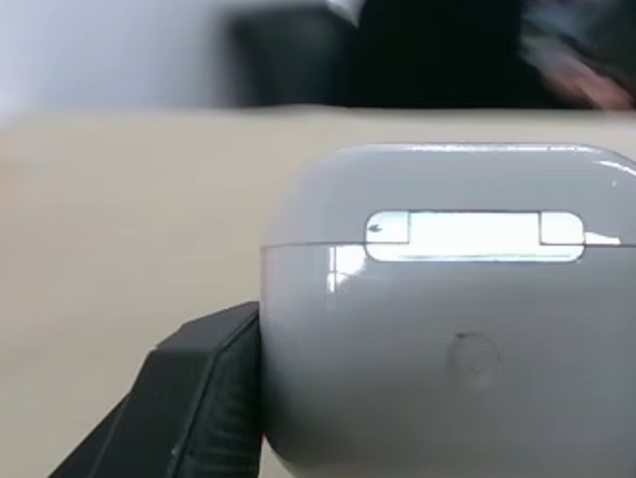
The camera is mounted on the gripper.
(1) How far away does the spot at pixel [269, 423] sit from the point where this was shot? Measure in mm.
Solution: Roughly 90 millimetres.
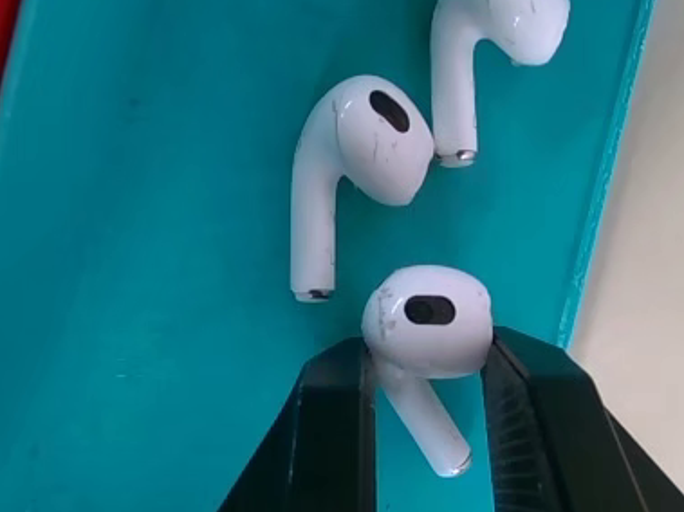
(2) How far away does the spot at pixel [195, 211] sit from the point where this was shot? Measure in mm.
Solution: Roughly 104 millimetres.
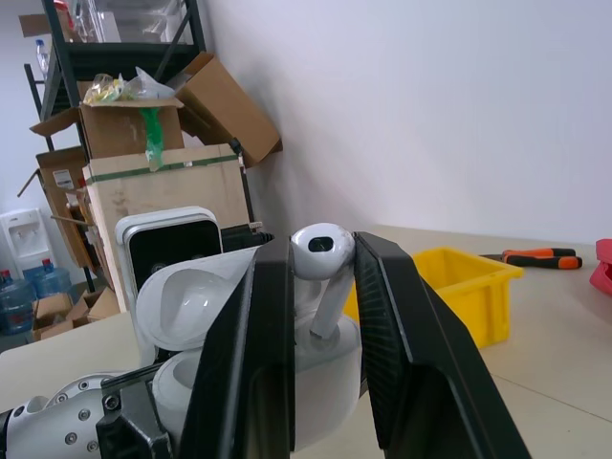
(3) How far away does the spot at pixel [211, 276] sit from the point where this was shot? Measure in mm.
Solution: Roughly 126 millimetres.
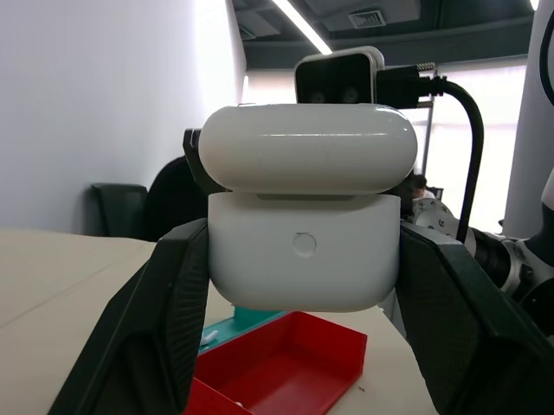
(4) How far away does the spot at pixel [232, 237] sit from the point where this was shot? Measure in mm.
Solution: Roughly 88 millimetres.
